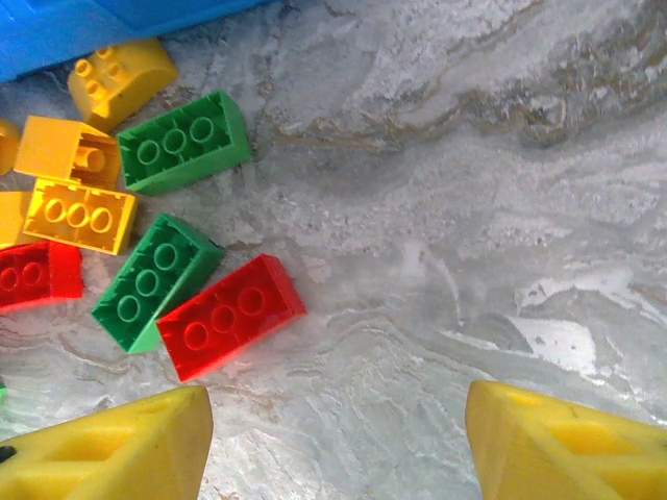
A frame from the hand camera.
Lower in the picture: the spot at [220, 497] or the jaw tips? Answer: the spot at [220, 497]
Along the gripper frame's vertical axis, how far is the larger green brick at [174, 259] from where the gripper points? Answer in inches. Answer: down by 0.8 in
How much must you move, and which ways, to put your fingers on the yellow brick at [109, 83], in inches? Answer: left by 4.9 in, then up by 2.4 in, then forward by 6.8 in
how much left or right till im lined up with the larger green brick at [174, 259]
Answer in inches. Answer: left by 3.2 in
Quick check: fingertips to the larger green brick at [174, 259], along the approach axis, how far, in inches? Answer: approx. 4.5 in
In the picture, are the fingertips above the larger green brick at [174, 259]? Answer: no
